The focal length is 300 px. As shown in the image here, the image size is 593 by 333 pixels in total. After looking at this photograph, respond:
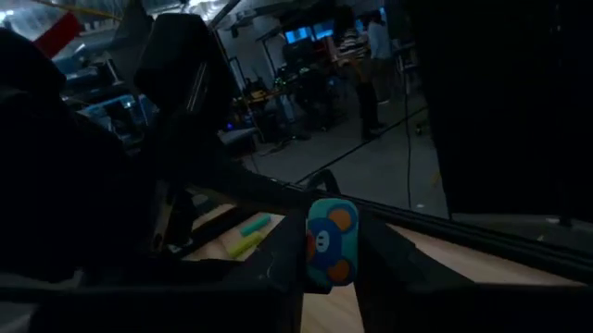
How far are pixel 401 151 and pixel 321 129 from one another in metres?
2.168

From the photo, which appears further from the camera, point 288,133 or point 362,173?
point 288,133

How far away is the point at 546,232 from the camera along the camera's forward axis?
1486 mm

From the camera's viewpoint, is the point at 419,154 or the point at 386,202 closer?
the point at 386,202

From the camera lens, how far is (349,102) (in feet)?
16.526

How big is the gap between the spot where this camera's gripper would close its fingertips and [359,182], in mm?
2656

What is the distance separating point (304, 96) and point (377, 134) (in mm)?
1774

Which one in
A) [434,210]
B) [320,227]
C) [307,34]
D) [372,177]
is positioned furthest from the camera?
[307,34]

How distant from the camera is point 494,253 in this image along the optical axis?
400mm

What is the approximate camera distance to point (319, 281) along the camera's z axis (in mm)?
88

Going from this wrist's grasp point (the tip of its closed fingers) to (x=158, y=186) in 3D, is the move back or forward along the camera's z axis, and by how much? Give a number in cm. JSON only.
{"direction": "forward", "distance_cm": 3.0}

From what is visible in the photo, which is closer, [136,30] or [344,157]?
[136,30]

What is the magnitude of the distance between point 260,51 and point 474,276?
533.9 centimetres

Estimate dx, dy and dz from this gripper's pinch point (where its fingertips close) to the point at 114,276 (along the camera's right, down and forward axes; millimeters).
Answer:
(-90, 28, 20)

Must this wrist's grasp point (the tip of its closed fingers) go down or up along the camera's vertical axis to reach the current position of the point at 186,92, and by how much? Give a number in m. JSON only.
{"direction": "up", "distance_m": 0.054}

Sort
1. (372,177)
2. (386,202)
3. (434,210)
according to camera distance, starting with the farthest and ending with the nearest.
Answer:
1. (372,177)
2. (386,202)
3. (434,210)

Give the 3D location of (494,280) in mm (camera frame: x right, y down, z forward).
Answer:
(240, 138, 366)

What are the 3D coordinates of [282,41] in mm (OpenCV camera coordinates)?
(-278, -2150, 5079)

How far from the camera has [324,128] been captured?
16.490 feet

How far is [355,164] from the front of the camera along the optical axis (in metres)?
3.147

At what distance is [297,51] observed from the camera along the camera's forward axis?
504.0cm

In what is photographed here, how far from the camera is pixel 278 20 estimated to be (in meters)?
5.078

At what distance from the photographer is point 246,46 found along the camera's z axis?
5210mm

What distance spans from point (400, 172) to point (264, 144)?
3049 mm

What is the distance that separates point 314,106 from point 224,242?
15.149 ft

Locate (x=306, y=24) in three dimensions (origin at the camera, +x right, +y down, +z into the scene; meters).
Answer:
(0.128, -2.405, 5.017)

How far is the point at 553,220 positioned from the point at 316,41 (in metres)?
4.349
